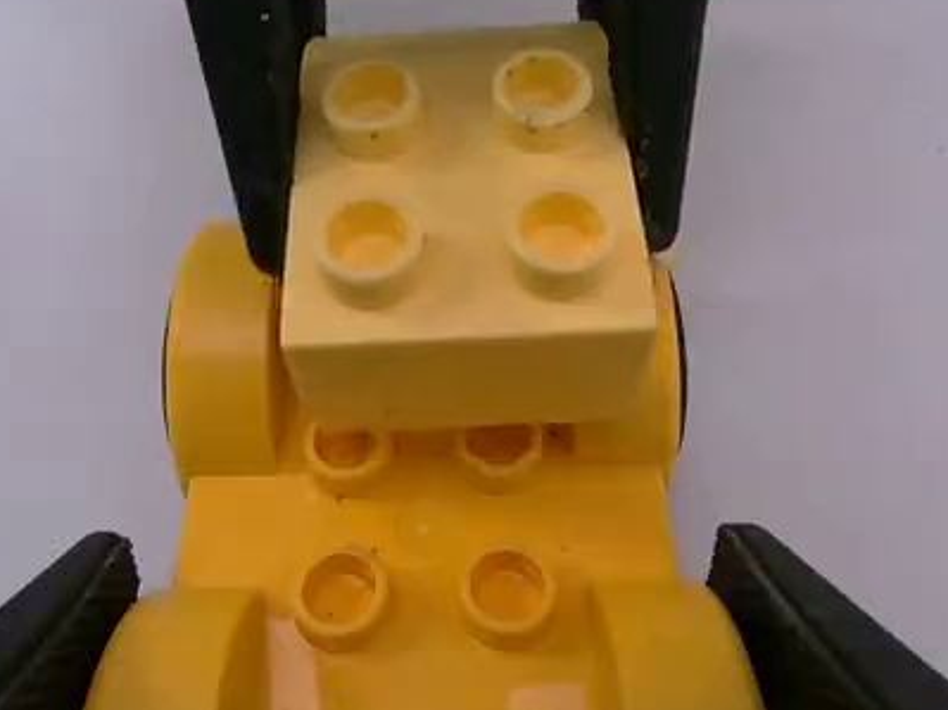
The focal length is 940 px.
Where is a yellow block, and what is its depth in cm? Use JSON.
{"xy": [466, 257], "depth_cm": 8.1}
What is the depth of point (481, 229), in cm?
8.3
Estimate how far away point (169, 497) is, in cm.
11.9
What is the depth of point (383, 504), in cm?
9.3
